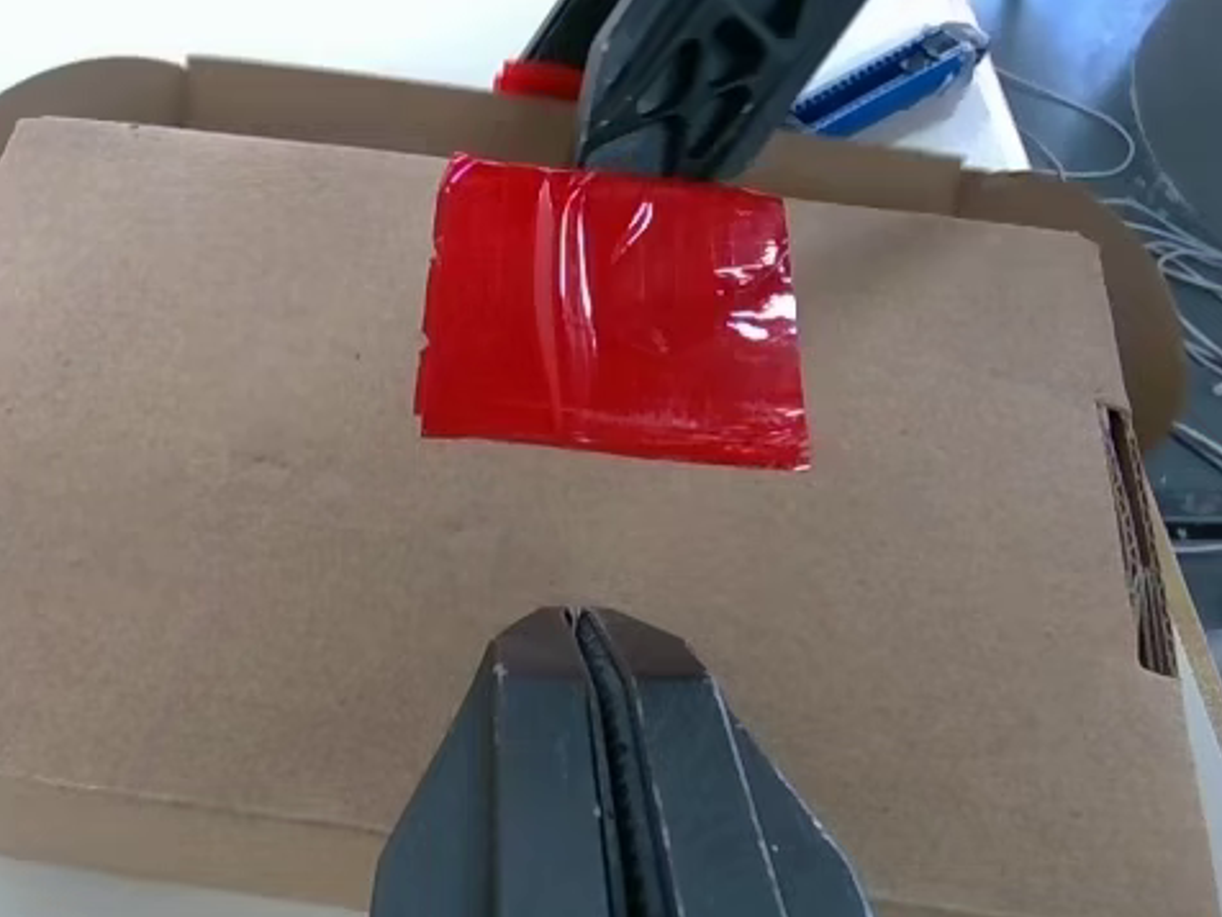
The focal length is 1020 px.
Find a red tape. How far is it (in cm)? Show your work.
Position in the image: (607, 314)
Opposite edges: (428, 295), (796, 330)
Apparent size = √((796 - 428)² + (330 - 295)²) = 370 px
Physical size ≈ 4.6 cm
Depth = focal length · physical size / apparent size = 1020 · 4.6 / 370 = 12.7 cm
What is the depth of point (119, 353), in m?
0.121
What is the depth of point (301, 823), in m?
0.095
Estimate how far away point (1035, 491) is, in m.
0.119
